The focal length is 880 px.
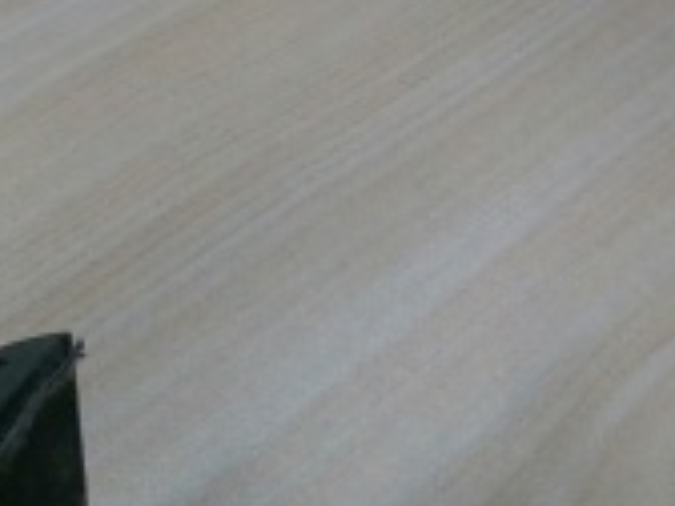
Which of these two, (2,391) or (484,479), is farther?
(484,479)

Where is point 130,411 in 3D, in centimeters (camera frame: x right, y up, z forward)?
(-3.1, -2.3, 12.7)

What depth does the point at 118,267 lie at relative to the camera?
0.463 feet

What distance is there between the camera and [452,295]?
0.465 ft

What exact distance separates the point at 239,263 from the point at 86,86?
50 mm

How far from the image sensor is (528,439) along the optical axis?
128 mm

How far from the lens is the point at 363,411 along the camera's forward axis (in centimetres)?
12.9

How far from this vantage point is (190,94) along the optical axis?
16.5 centimetres

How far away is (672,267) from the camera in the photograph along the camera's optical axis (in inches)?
5.81

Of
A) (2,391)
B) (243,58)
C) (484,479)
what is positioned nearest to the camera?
(2,391)

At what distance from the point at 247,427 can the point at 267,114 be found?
6.2cm

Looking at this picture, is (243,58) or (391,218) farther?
(243,58)

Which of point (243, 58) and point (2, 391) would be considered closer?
point (2, 391)

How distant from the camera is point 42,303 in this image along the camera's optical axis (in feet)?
0.448

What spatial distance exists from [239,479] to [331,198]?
5.3 centimetres

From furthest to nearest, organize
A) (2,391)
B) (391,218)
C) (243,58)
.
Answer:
(243,58)
(391,218)
(2,391)

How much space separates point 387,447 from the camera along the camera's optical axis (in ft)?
0.412

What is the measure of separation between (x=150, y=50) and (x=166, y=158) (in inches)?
1.11

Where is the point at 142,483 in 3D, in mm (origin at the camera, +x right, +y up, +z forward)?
(-28, -33, 120)

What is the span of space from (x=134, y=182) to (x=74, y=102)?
0.89 inches

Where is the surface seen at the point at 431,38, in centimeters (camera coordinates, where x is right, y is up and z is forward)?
(1.8, 4.2, 17.7)

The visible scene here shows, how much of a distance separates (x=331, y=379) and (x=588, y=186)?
6.0cm

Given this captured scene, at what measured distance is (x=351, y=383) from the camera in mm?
131
